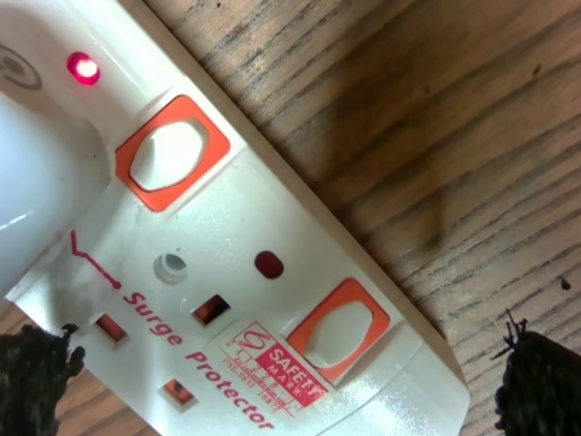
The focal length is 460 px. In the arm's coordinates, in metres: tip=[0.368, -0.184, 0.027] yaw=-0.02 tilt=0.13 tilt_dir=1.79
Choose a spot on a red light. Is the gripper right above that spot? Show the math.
Red light: at (83, 66)
Where the gripper would land: (289, 330)
Gap right in the picture ≈ -0.041 m
Gap up in the picture ≈ 0.057 m
Picture right, in the arm's axes = (cos(yaw), sin(yaw)) = (cos(-0.02), sin(-0.02)) = (1.000, -0.020)
Picture up, in the arm's axes = (-sin(yaw), cos(yaw)) = (0.020, 1.000)
Move = gap right × picture right + gap up × picture up = -0.041 × (1.000, -0.020) + 0.057 × (0.020, 1.000) = (-0.040, 0.058) m
Target = tip + move = (0.368, -0.184) + (-0.040, 0.058) = (0.328, -0.126) m
Distance to move = √((-0.040)² + 0.058²) = 0.070 m
Lined up (within 0.02 m)? 0.070 ≥ 0.02, so no
